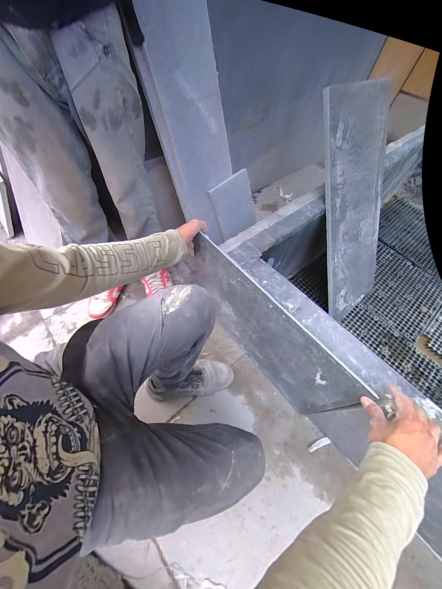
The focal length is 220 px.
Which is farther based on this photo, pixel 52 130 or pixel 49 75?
pixel 52 130

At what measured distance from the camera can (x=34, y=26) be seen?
0.36 meters

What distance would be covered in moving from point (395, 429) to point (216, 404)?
52.8 cm

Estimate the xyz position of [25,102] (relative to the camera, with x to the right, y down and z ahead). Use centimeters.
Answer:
(-37.0, -36.5, 41.9)

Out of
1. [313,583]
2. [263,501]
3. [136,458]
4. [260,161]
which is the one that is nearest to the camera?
[313,583]

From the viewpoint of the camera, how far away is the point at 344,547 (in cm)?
23.8

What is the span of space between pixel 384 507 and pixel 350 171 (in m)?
0.93

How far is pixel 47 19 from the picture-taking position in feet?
1.14

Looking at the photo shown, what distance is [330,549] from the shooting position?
237mm

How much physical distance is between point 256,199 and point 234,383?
1060 millimetres

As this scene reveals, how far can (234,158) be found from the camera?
39.42 inches

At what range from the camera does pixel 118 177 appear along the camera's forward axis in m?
0.58

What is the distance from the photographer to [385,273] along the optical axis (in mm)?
1337

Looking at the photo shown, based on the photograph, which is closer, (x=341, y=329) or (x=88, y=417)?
(x=88, y=417)

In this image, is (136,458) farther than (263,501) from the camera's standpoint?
No

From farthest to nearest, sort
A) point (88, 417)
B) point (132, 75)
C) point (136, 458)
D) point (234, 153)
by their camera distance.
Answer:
point (234, 153) > point (132, 75) > point (136, 458) > point (88, 417)

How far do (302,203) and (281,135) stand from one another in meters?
0.55

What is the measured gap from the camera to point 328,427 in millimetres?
677

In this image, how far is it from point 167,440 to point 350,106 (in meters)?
1.05

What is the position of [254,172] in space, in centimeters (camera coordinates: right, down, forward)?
(18.2, -65.8, 118.9)

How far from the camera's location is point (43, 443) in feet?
0.80

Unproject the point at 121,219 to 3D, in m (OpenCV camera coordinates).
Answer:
(-0.310, -0.232, 0.687)

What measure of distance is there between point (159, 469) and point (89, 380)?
8.15 inches
